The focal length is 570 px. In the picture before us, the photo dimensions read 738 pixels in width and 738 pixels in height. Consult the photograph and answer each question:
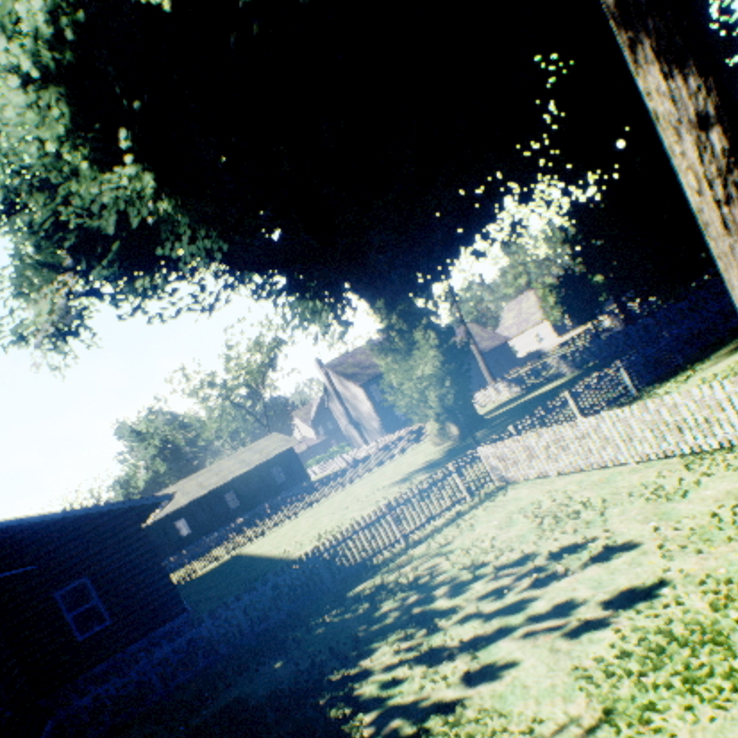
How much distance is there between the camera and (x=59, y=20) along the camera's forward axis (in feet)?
68.0

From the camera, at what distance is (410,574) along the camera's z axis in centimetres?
1311

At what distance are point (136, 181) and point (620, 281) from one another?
2315 centimetres

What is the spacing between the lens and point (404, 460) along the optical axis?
36.9 meters

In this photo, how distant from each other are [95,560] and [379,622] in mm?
9557

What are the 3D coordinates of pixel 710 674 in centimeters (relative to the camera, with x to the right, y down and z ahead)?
(324, 296, 561)

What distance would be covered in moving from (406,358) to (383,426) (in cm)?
4132

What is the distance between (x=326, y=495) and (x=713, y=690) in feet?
111

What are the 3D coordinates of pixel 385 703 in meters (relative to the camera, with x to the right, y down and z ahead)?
(0.24, 4.83, 7.76)

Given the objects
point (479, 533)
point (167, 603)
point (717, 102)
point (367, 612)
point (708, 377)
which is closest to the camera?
point (717, 102)

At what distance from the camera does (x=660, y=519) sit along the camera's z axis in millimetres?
9778

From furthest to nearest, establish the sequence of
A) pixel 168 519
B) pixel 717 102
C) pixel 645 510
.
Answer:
pixel 168 519 > pixel 645 510 > pixel 717 102

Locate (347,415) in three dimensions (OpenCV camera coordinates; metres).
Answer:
(-2.77, 5.88, 68.31)

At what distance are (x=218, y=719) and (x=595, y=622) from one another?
6.95 m

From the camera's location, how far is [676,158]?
5772 millimetres

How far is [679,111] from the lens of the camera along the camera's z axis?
5.58 metres

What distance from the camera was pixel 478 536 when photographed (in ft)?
44.2

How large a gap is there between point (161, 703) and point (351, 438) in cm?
5906

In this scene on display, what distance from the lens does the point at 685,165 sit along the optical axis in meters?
5.71

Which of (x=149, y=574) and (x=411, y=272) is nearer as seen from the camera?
(x=149, y=574)

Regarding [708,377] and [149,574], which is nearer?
[149,574]

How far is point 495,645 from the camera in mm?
8004

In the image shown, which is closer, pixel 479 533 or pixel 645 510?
pixel 645 510
